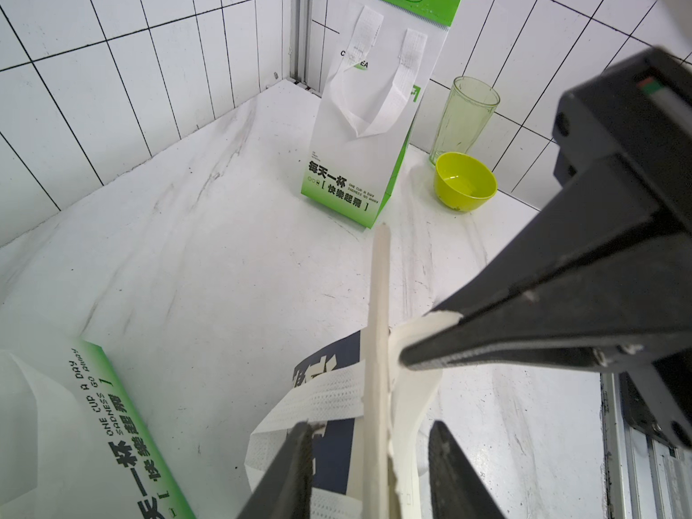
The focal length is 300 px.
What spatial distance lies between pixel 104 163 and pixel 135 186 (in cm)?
5.0

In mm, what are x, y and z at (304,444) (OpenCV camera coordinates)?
(-11, 49, 85)

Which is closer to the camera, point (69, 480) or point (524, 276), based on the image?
point (524, 276)

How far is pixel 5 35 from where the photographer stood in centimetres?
30.0

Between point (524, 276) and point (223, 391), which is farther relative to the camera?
point (223, 391)

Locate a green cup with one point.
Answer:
[464,114]

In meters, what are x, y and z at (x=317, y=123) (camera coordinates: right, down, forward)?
(-0.036, -0.168, 0.403)

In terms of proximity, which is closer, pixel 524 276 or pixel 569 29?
pixel 524 276

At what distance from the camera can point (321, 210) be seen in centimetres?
46.3

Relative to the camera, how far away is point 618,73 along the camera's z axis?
8.4 cm

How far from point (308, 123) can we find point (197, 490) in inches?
21.18

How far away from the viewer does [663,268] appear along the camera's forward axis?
0.211ft

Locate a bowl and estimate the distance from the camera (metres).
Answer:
[466,181], 0.550 metres

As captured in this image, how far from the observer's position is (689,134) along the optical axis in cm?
7.0

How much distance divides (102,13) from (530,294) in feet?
1.618

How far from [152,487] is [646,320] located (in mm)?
287

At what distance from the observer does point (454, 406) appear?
0.333 m

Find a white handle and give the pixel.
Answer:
(320, 395)

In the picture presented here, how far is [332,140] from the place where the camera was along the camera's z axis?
40.4cm

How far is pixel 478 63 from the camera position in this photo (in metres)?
0.539
